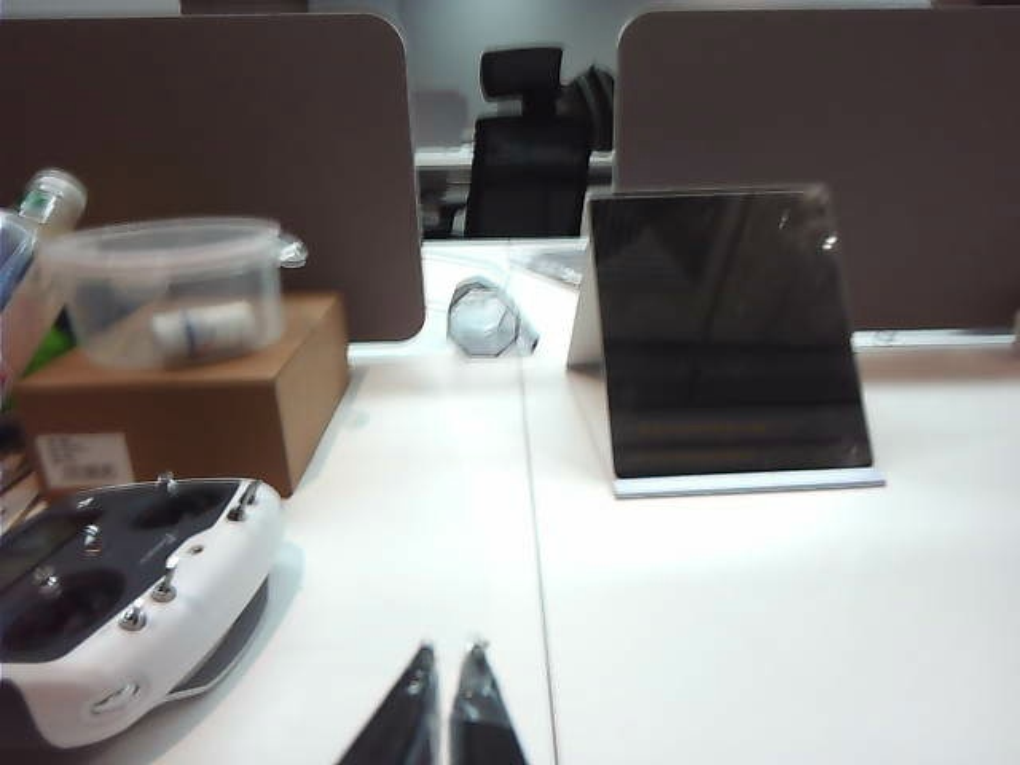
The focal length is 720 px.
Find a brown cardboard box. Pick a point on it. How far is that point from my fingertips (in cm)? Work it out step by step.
Where the fingertips would meet: at (452, 674), depth ≈ 9.5 cm
Brown cardboard box: at (249, 415), depth ≈ 49.4 cm
Ahead = object depth − fingertip depth = 49.4 − 9.5 = 39.9 cm
Right of the fingertips ≈ -17.7 cm
Down from the fingertips ≈ -1.7 cm
Straight-line distance = √(ahead² + right² + down²) = √(39.9² + (-17.7)² + (-1.7)²) = 43.7 cm
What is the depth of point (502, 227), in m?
2.63
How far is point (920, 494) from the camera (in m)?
0.51
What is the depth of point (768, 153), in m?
0.71
